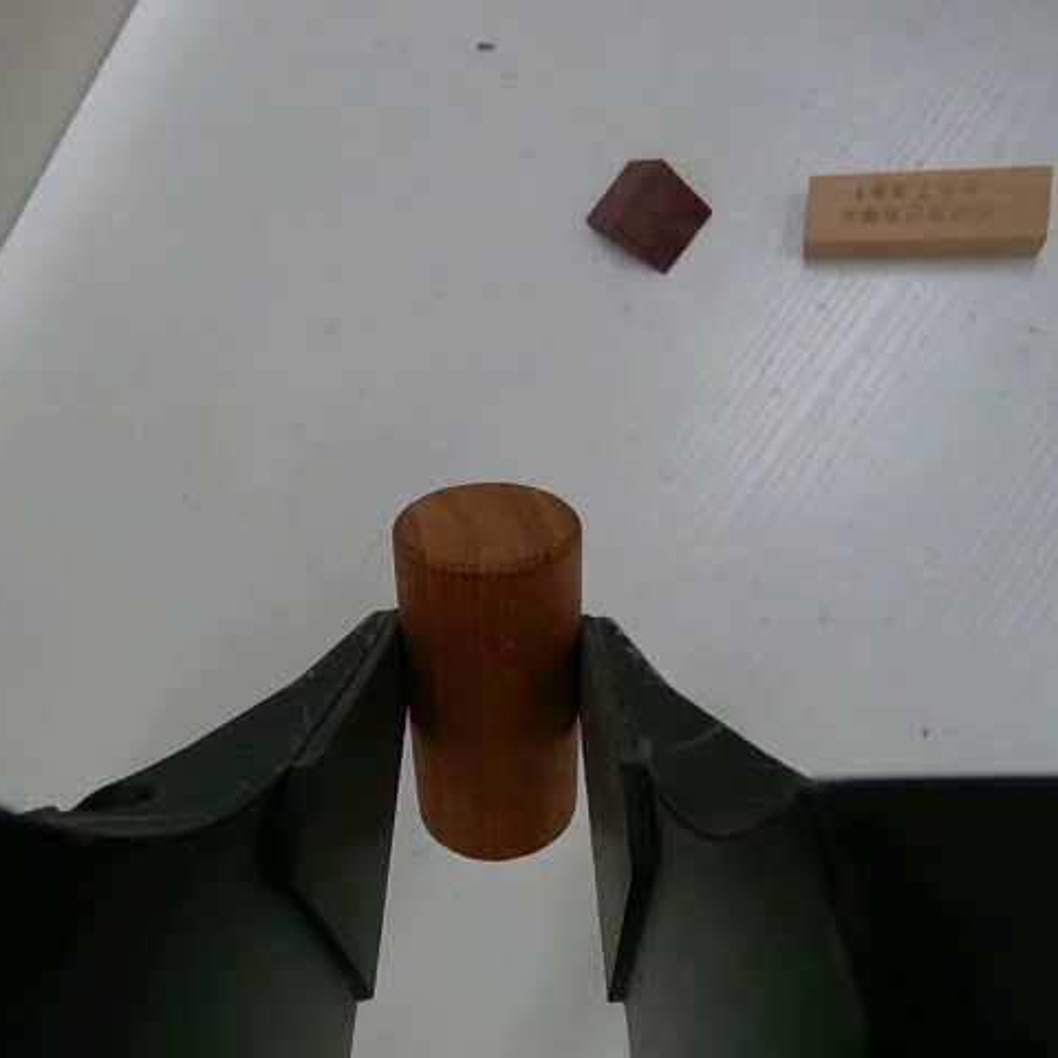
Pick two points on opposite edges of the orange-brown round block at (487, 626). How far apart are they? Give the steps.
Actual size ~ 6.4 cm
Endpoints: (487, 483), (487, 860)
Apparent size = 860 - 483 = 377 px
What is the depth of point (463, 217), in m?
0.35
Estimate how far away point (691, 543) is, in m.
0.31
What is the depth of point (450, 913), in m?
0.33
